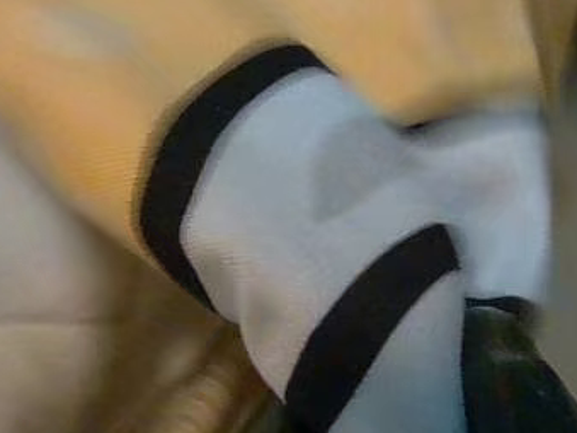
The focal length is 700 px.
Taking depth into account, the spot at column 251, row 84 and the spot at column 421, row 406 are 38 millimetres apart.
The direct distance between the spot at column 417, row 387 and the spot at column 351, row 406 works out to 6 millimetres.
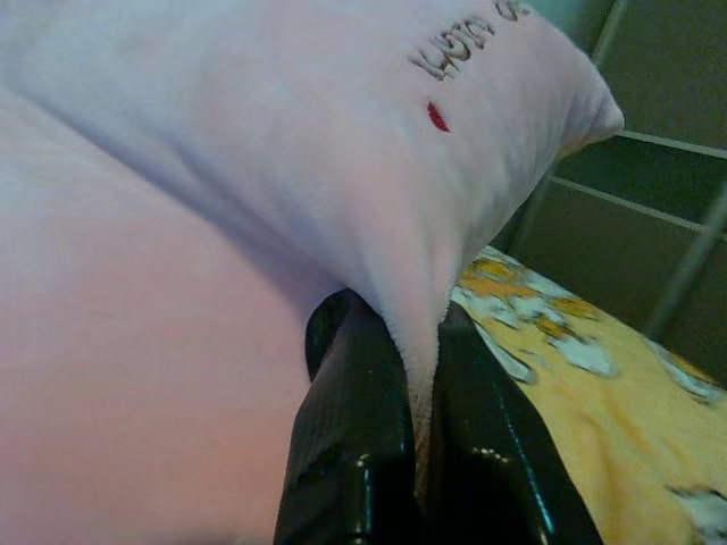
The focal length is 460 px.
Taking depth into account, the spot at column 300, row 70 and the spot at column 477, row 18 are 60 millimetres apart.
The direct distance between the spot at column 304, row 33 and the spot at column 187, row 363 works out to 84 millimetres.
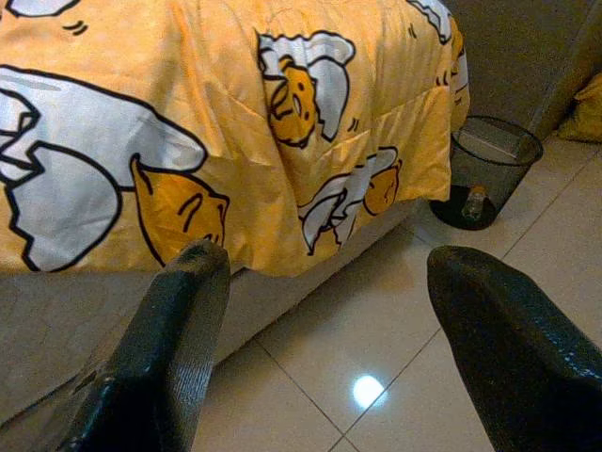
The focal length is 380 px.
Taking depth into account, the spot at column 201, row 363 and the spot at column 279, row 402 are 798 millimetres apart.
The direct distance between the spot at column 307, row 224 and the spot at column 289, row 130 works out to 196 millimetres.
